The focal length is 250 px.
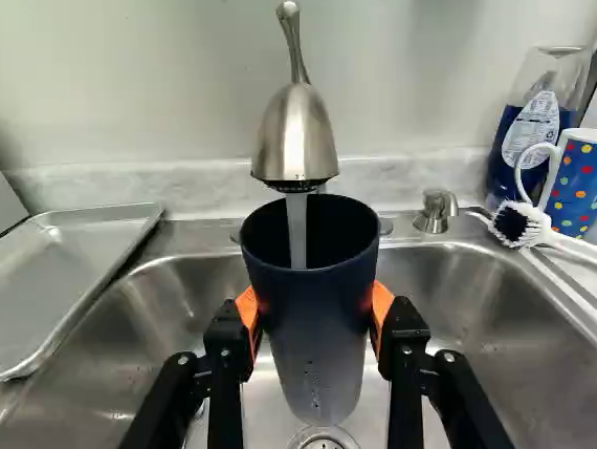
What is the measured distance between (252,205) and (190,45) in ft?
0.801

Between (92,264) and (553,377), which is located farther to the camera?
(92,264)

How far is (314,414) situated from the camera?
0.155 meters

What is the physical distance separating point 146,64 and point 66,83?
12.9 cm

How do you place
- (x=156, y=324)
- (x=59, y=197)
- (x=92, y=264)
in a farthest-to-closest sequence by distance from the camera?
1. (x=59, y=197)
2. (x=92, y=264)
3. (x=156, y=324)

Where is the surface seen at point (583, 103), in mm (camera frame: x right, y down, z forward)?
(432, -185, 354)

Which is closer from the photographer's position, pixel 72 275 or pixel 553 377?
pixel 553 377

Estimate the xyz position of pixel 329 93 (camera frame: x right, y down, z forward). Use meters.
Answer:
(0.049, -0.202, 0.404)

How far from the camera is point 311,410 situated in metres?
0.153

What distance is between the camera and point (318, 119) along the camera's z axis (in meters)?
0.149

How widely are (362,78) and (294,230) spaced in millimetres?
351

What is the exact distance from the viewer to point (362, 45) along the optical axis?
374mm

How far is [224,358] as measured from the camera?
116 mm

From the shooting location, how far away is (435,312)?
38.2cm

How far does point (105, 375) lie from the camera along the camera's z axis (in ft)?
0.912

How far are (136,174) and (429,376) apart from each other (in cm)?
50.9

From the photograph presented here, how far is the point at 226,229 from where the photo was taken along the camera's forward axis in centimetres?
42.7

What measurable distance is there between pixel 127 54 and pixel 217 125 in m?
0.146

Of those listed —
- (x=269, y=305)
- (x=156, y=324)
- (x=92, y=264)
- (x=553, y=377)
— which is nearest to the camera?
(x=269, y=305)

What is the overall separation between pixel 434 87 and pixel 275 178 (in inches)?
15.63

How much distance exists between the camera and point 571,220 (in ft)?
1.034

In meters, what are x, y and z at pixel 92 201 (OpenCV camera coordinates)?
(-0.370, -0.039, 0.473)
